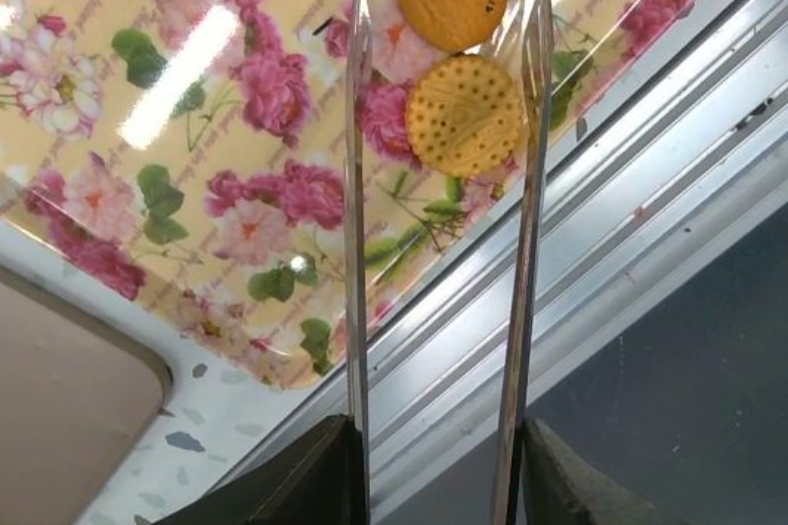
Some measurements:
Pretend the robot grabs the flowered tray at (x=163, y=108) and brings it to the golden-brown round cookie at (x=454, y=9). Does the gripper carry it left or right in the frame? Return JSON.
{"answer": "right"}
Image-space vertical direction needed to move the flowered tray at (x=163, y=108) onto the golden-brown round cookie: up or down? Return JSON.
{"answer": "up"}
